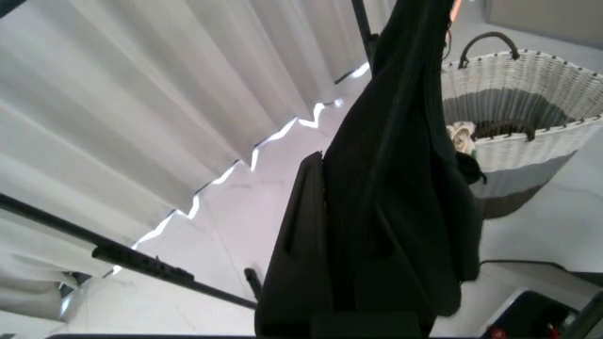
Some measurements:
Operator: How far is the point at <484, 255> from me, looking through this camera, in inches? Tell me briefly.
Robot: The point at <484, 255> sits 39.8 in from the camera.
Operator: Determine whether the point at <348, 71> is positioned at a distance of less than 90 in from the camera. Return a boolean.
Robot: True
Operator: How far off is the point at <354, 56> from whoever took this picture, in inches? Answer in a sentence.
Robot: Along the camera's viewing axis, the point at <354, 56> is 64.3 in out.
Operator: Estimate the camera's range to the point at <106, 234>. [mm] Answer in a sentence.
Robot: In camera coordinates, the point at <106, 234> has a depth of 1503 mm.
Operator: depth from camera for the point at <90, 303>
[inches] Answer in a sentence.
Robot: Along the camera's viewing axis, the point at <90, 303> is 60.1 in out.
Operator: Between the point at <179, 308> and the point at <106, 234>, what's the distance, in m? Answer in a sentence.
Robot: The direct distance between the point at <179, 308> and the point at <106, 234> works out to 0.545 m.
